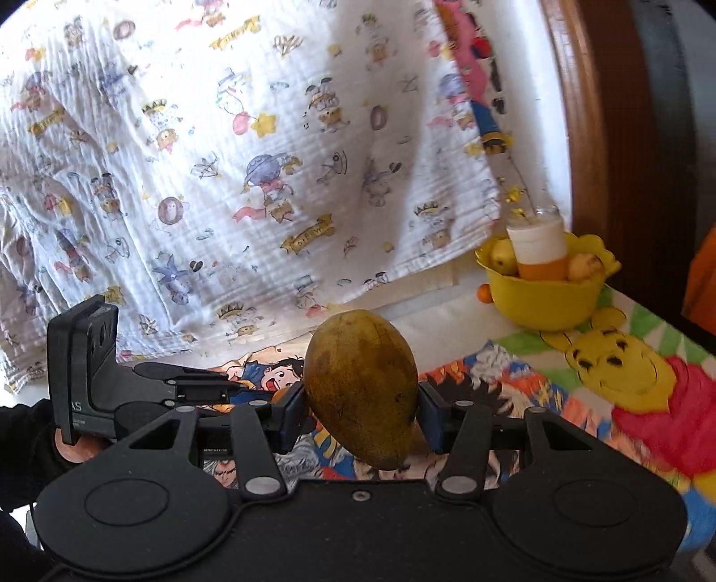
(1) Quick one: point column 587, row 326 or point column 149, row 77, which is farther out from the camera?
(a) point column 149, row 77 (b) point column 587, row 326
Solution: (b) point column 587, row 326
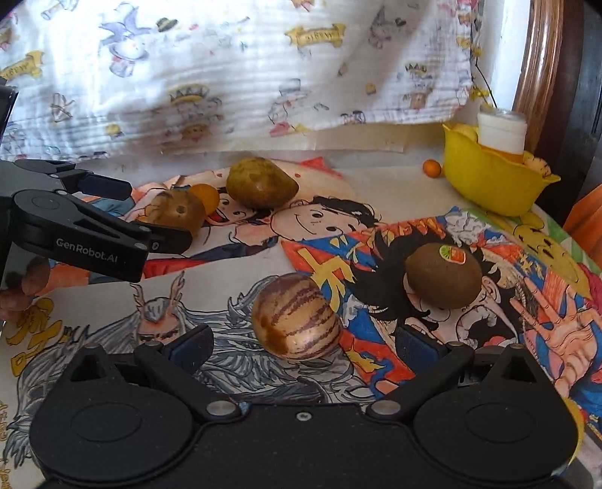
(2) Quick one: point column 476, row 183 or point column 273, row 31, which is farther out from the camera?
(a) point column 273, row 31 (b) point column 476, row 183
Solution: (b) point column 476, row 183
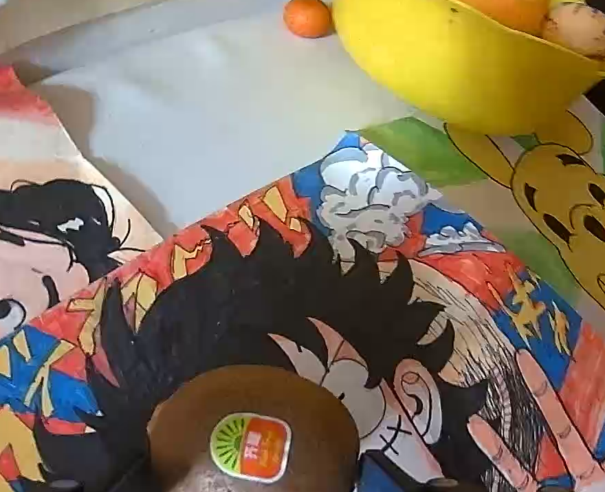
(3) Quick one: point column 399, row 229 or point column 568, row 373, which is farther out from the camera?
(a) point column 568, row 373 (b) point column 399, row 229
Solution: (b) point column 399, row 229
